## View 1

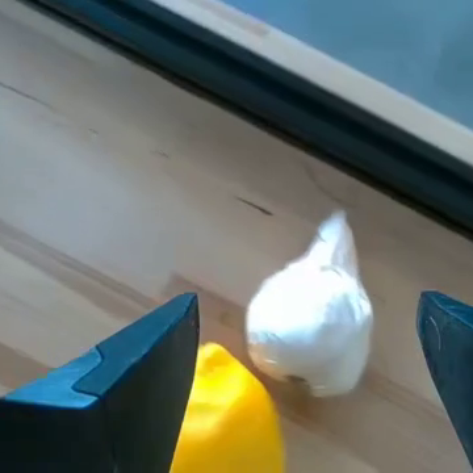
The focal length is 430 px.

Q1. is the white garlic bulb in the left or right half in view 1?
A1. right

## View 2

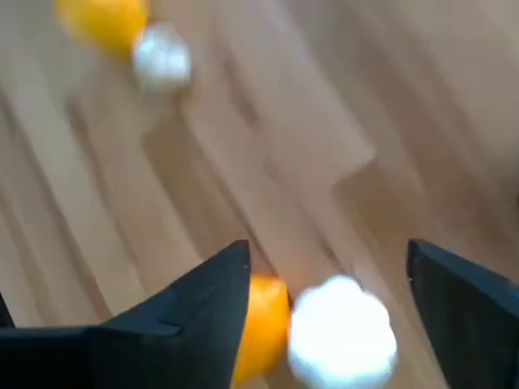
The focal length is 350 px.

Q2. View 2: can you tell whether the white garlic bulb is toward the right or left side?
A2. right

